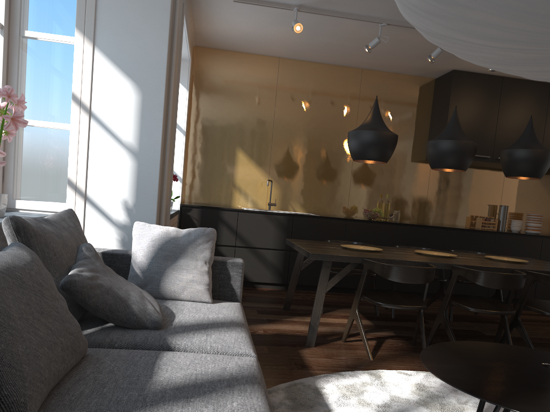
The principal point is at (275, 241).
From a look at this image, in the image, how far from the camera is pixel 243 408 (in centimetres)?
137

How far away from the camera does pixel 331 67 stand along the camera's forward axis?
6.00 metres

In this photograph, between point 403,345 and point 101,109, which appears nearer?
point 101,109

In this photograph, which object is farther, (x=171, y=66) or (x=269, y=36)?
(x=269, y=36)

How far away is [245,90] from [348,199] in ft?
6.25

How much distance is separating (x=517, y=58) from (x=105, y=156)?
2.48 meters

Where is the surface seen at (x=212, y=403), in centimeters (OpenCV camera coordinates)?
(-18, 47, 137)

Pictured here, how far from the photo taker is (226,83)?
584 centimetres

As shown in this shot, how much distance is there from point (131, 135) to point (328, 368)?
194cm

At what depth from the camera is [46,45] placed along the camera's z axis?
764 inches

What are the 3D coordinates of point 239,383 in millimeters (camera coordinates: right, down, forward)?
(-115, 466, 1554)

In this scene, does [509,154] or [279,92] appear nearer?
[509,154]

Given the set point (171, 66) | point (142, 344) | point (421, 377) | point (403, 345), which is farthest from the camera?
point (403, 345)

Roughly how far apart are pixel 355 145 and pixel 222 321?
2.13 m

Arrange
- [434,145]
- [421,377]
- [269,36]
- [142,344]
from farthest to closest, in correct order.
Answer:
[269,36] > [434,145] > [421,377] > [142,344]

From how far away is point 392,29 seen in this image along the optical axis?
465 cm

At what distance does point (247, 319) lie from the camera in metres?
4.01

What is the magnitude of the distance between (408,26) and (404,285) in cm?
284

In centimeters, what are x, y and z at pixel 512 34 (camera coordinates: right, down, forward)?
(55, -48, 110)

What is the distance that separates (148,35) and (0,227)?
1844 millimetres

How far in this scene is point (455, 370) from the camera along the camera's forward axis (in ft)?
5.70

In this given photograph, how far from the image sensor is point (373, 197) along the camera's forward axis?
625 centimetres

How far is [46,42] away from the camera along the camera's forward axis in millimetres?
19386
